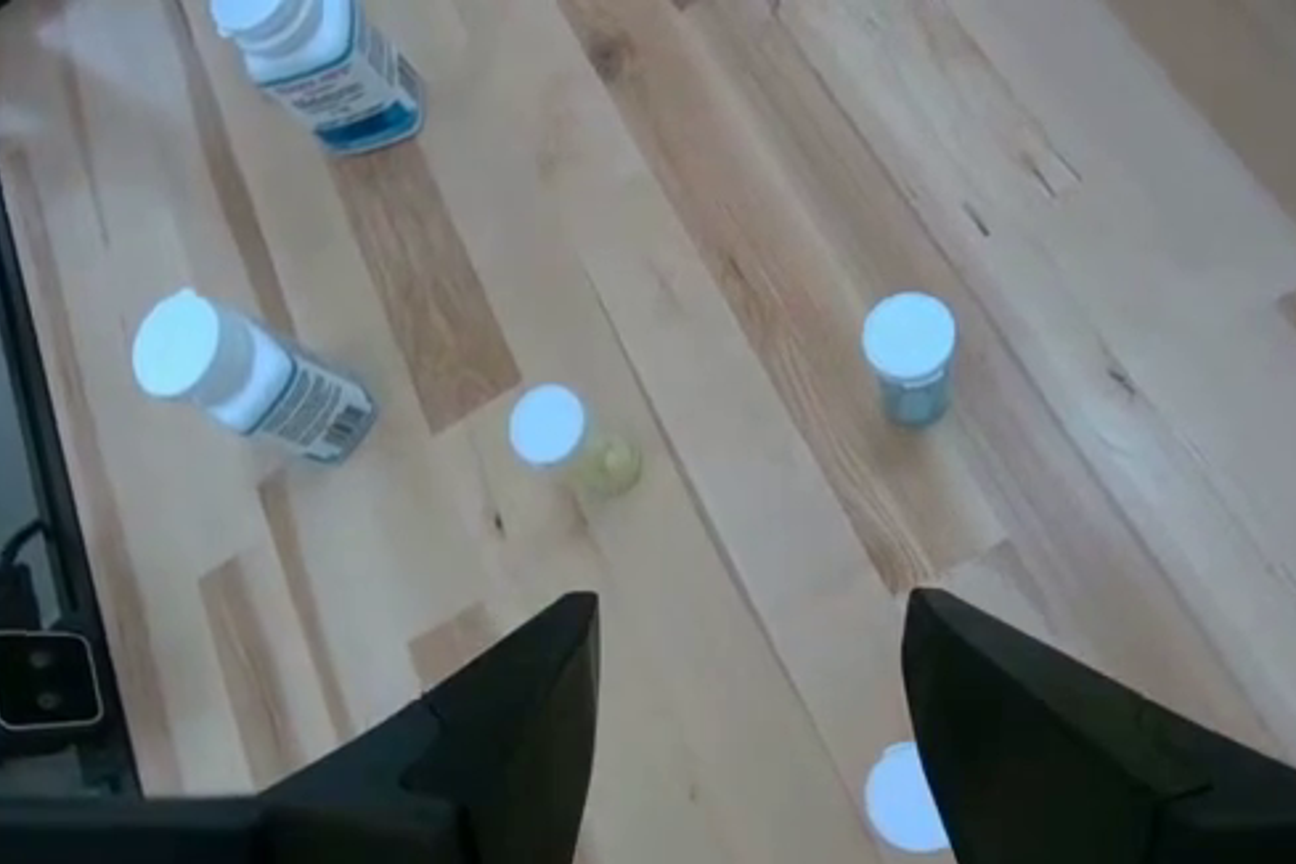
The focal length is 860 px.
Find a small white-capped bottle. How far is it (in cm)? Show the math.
Location: (213, 361)
Opposite edges: (232, 427), (273, 338)
Size in pixels = √((273 − 232)² + (427 − 338)²) = 98 px
Actual size ≈ 3.7 cm
Distance = focal length × actual size / size in pixels = 860 × 3.7 / 98 = 32.5 cm
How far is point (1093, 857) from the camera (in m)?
0.066
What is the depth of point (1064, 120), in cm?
31.4
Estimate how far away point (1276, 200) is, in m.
0.287
